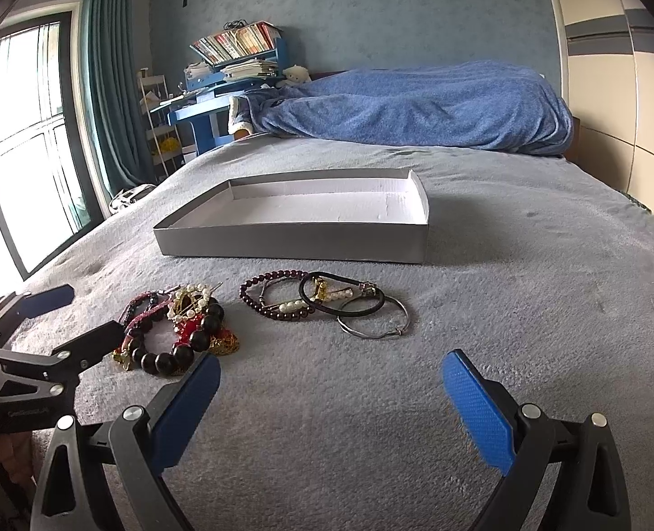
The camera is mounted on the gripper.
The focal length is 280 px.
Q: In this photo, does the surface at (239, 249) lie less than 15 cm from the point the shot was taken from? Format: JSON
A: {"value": false}
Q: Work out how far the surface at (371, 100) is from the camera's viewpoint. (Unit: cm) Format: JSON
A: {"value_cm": 93.0}
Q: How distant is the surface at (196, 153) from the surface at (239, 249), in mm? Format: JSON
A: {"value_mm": 1939}
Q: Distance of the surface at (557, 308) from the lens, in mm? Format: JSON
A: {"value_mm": 161}
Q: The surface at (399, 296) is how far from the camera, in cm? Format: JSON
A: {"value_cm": 19.9}
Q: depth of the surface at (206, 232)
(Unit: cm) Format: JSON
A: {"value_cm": 25.6}
